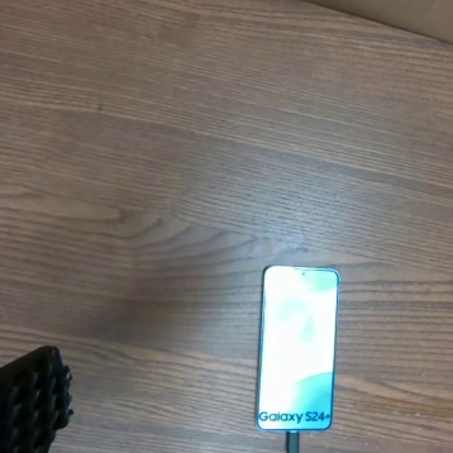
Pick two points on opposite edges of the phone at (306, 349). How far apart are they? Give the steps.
Physical size ≈ 7.3 cm
Opposite edges: (261, 347), (334, 351)
Size in pixels = √((334 − 261)² + (351 − 347)²) = 73 px
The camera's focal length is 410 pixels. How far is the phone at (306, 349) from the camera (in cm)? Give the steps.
Depth = focal length × physical size / size in pixels = 410 × 7.3 / 73 = 41.0 cm
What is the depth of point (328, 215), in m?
0.421
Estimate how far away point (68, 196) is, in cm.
38.2
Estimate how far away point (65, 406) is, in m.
0.095
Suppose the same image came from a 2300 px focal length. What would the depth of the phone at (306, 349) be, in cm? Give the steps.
Depth = focal length × physical size / size in pixels = 2300 × 7.3 / 73 = 230.0 cm
